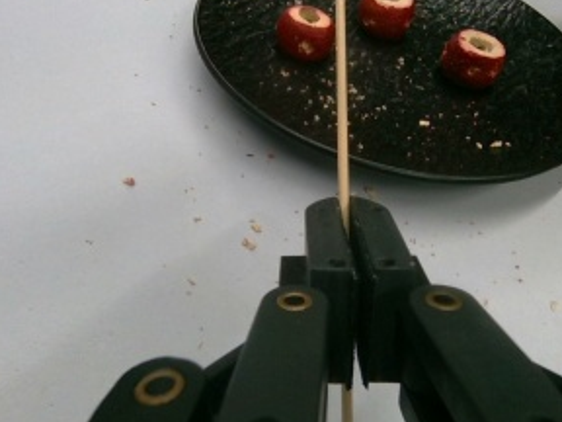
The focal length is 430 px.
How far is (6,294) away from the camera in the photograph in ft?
0.452

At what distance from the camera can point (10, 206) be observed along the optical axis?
0.158m

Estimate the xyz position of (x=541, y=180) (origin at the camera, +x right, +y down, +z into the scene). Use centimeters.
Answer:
(12.3, -1.4, 19.4)

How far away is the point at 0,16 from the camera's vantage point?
0.227 metres

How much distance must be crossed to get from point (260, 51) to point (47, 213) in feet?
0.397

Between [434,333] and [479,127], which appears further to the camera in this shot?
[479,127]

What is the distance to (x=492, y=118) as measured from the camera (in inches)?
7.90

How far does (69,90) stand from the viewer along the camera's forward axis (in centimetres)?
19.8

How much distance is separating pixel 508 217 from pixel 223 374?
0.156 meters

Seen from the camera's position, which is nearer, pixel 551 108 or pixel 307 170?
pixel 307 170

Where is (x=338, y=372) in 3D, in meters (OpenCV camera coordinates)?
(0.011, 0.030, 0.079)

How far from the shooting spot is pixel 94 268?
146 millimetres

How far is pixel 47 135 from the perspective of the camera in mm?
180

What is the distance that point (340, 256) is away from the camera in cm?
8.2

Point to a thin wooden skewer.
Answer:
(340, 100)

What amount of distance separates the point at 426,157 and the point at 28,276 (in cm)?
15.1

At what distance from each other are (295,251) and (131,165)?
0.076 meters

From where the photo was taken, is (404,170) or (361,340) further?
(404,170)
